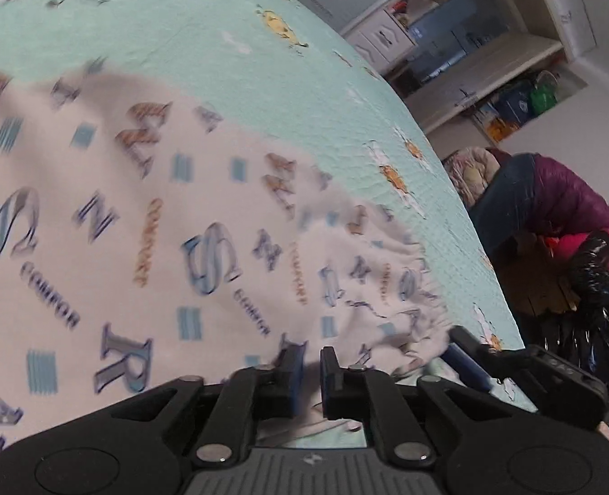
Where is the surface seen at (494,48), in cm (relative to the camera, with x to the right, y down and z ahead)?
(167.6, -183.1, 228.2)

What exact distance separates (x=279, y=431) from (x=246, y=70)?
1.103ft

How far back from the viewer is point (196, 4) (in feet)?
1.15

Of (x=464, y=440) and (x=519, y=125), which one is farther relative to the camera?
(x=519, y=125)

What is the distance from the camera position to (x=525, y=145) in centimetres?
203.7

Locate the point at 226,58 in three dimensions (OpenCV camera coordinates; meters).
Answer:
(-0.081, -0.198, 0.304)

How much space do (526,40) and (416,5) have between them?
1.10 meters

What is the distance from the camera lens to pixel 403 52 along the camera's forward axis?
2025 millimetres

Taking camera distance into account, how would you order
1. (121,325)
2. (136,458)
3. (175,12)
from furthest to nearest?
(175,12) → (121,325) → (136,458)

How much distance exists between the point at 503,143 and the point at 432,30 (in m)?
1.15

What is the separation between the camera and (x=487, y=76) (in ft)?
7.09

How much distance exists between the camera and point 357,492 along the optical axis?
0.05 m

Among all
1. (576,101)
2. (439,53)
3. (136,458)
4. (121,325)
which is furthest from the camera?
(439,53)

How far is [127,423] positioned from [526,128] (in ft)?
9.33

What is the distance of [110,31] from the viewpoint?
0.18 m

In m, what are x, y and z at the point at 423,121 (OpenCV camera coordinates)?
(0.965, -1.056, 2.524)

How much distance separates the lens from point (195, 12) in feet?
1.07

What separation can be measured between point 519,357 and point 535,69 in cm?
300.8

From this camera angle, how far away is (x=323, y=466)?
0.06 meters

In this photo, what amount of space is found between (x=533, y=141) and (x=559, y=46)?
0.95 meters

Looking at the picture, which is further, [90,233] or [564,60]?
[564,60]

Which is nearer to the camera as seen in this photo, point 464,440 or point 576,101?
point 464,440

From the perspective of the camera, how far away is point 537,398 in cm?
18.5
